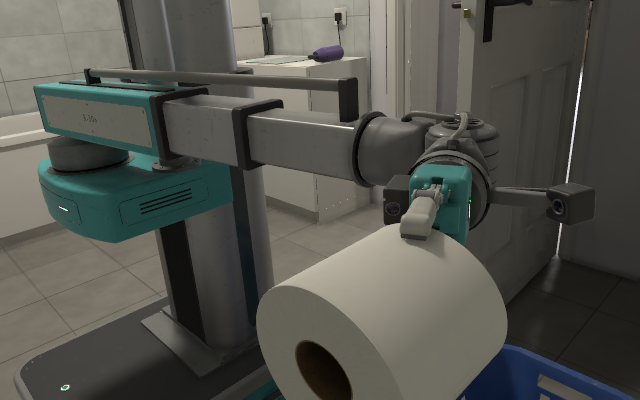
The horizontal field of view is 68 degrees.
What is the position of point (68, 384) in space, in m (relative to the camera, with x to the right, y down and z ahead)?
(-0.570, 0.418, 1.083)

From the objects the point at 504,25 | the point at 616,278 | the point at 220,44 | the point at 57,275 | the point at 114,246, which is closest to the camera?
the point at 220,44

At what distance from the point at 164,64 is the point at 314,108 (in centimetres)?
147.9

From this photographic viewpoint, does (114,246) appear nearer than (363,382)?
No

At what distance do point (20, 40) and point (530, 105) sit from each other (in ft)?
9.52

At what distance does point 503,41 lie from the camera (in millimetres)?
1262

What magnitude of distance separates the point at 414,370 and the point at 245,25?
8.877 feet

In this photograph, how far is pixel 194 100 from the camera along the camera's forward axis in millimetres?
674

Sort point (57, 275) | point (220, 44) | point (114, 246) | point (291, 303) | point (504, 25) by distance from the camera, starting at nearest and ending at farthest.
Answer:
point (291, 303) < point (220, 44) < point (504, 25) < point (57, 275) < point (114, 246)

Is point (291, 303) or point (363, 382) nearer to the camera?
point (363, 382)

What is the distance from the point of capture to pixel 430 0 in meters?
3.96

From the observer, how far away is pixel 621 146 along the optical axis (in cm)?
172.9

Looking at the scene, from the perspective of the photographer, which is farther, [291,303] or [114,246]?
[114,246]

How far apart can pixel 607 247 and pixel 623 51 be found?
735 millimetres

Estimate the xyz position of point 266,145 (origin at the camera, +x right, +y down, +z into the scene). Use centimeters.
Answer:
(-6.5, -6.6, 58.0)

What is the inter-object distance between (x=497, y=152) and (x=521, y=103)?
44.87 inches

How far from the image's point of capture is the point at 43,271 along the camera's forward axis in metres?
2.18

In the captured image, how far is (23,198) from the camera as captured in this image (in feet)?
8.02

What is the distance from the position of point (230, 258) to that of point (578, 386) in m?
0.80

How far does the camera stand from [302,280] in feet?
0.82

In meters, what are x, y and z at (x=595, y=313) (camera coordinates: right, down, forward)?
(0.953, 0.393, 1.654)

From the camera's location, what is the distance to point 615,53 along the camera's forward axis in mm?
1658

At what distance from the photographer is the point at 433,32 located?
13.429 feet
